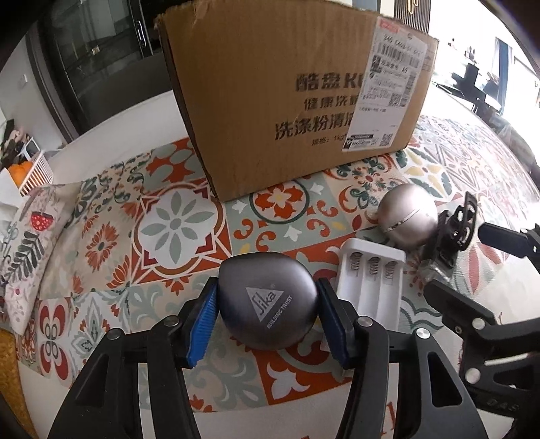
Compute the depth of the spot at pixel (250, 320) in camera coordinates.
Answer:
~9.7 cm
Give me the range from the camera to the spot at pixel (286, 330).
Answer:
~9.6 cm
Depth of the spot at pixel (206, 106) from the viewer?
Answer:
~10.1 cm
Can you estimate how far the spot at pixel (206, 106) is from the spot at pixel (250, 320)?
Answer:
~12.0 cm
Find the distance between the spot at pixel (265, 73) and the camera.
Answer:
~9.4 cm
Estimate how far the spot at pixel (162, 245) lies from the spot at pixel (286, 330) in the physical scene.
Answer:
~12.2 cm
